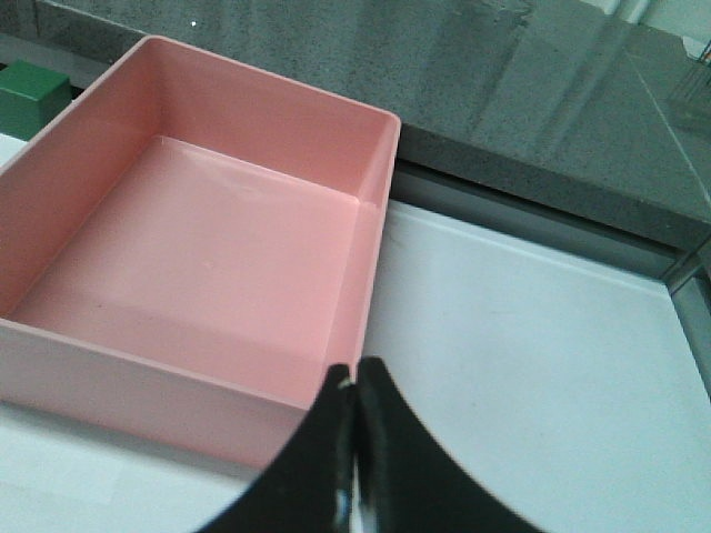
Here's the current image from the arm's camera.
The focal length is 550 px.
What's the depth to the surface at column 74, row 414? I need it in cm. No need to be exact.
33

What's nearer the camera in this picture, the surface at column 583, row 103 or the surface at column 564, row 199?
surface at column 564, row 199

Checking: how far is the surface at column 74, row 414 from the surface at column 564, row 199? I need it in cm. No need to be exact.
47

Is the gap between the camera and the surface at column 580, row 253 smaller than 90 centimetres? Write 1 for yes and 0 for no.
1

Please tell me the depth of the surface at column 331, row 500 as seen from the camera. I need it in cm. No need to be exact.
7

